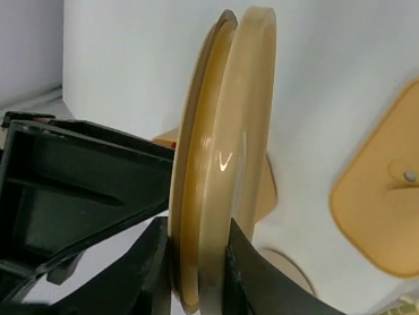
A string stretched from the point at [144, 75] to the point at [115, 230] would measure 44.7 centimeters.
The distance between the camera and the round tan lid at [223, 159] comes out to 11.3 centimeters.
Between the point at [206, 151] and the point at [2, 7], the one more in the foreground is the point at [206, 151].
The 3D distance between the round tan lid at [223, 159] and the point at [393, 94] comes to 25.8 centimeters.
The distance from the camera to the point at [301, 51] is 38.0 centimeters.
